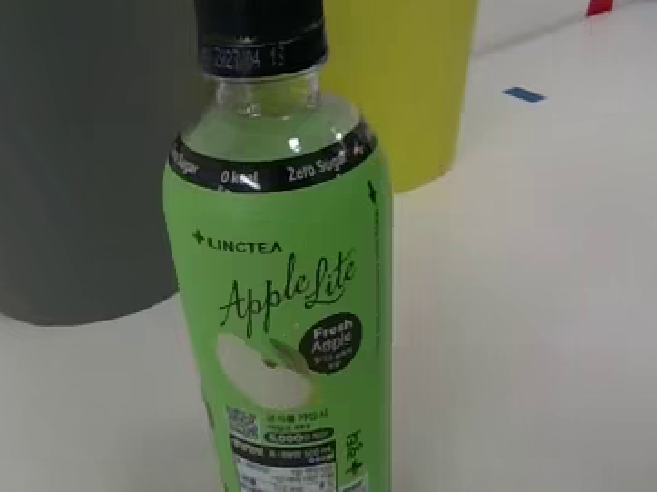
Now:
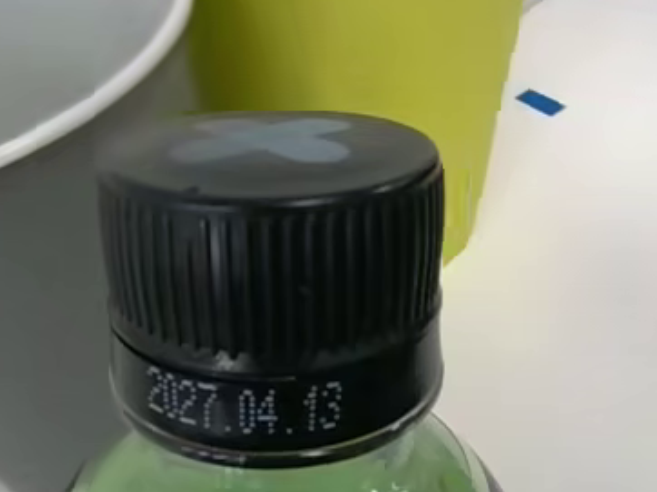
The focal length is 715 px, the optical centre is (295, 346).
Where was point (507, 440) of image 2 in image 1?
[456, 291]
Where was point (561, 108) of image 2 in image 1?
[542, 98]
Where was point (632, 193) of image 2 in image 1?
[597, 149]
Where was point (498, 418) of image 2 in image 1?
[450, 277]
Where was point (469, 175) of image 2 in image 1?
[443, 87]
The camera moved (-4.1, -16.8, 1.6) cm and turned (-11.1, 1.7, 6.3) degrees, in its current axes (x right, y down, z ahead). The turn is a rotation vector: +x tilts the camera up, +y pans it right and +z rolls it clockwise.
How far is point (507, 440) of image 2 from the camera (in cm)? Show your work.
In image 1: (456, 291)
Lens distortion: small
Without the rotation = (456, 291) rotated by (11.1, -1.7, -6.3) degrees = (424, 132)
Disparity in y = 132 - 440 = -308 px
Pixels from centre = 132 - 346 = -214 px
Depth = (focal length × move down - pixels from centre × move ahead) / disparity = (715 × (-16.8) - (-214) × 1.6) / (-308) = (-12012 - (-342.4)) / (-308) = -11669.6 / (-308) = 37.9 cm
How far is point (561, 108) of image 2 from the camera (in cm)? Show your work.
In image 1: (542, 98)
Lens distortion: small
Without the rotation = (542, 98) rotated by (11.1, -1.7, -6.3) degrees = (502, -95)
Disparity in y = -95 - 108 = -203 px
Pixels from centre = -95 - 346 = -441 px
Depth = (focal length × move down - pixels from centre × move ahead) / disparity = (715 × (-16.8) - (-441) × 1.6) / (-203) = (-12012 - (-705.6)) / (-203) = -11306.4 / (-203) = 55.7 cm
